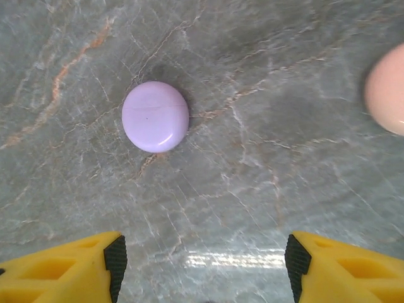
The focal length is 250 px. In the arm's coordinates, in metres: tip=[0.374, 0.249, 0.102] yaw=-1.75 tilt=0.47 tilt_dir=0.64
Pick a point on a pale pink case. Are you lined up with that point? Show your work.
Pale pink case: pixel (386, 97)
Where the gripper would land: (247, 184)
Offset right in the picture ≈ 0.072 m
Offset up in the picture ≈ 0.057 m
Picture right, in the arm's axes = (cos(yaw), sin(yaw)) = (cos(-1.75), sin(-1.75)) = (-0.178, -0.984)
Picture up, in the arm's axes = (-sin(yaw), cos(yaw)) = (0.984, -0.178)
Move = offset right × picture right + offset up × picture up = 0.072 × (-0.178, -0.984) + 0.057 × (0.984, -0.178) = (0.043, -0.081) m
New position = tip + move = (0.374, 0.249) + (0.043, -0.081) = (0.417, 0.168) m
Distance to move = √(0.043² + (-0.081)²) = 0.092 m
Lined up (within 0.02 m)? 0.092 ≥ 0.02, so no
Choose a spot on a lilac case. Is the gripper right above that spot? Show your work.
Lilac case: pixel (156, 116)
Where the gripper would land: (247, 184)
Offset right in the picture ≈ -0.057 m
Offset up in the picture ≈ 0.048 m
Picture right, in the arm's axes = (cos(yaw), sin(yaw)) = (cos(-1.75), sin(-1.75)) = (-0.178, -0.984)
Picture up, in the arm's axes = (-sin(yaw), cos(yaw)) = (0.984, -0.178)
Move = offset right × picture right + offset up × picture up = -0.057 × (-0.178, -0.984) + 0.048 × (0.984, -0.178) = (0.057, 0.048) m
New position = tip + move = (0.374, 0.249) + (0.057, 0.048) = (0.431, 0.297) m
Distance to move = √(0.057² + 0.048²) = 0.075 m
Lined up (within 0.02 m)? 0.075 ≥ 0.02, so no
